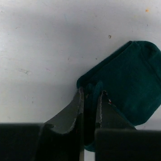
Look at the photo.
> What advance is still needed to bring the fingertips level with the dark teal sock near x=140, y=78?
Roughly 1.1 in.
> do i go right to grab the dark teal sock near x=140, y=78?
Yes.
